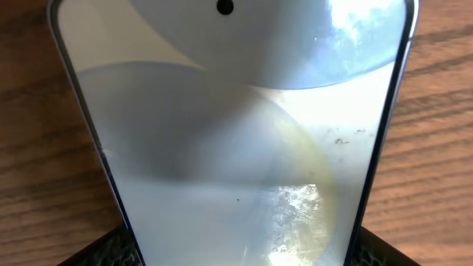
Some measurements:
Operator: how much sideways and how much vertical for the gripper to target the phone
Robot: 1 mm left, then 57 mm up.
Operator: depth of the phone
Robot: 59 mm.
